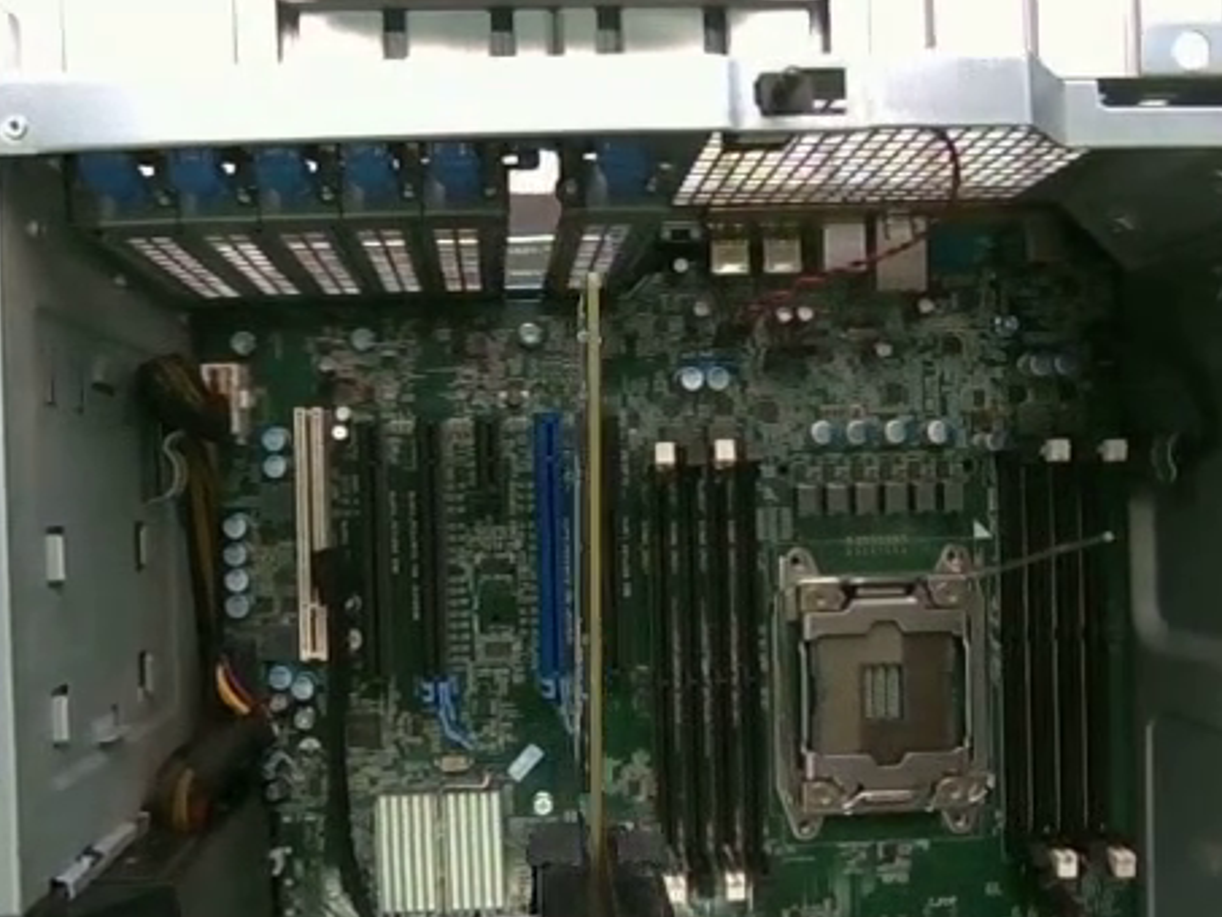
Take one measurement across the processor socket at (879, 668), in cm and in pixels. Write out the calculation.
Physical size: about 8.3 cm
Opposite edges: (876, 578), (884, 812)
Size in pixels = sqrt((884 - 876)^2 + (812 - 578)^2) = 234 px
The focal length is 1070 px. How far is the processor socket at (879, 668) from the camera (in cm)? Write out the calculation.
Distance from the camera = focal length * physical size / size in pixels = 1070 * 8.3 / 234 = 38.0 cm
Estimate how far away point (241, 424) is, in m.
0.36
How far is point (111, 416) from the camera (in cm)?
29.9
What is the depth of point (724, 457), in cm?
36.0
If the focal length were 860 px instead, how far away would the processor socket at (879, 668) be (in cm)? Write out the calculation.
Distance from the camera = focal length * physical size / size in pixels = 860 * 8.3 / 234 = 30.5 cm
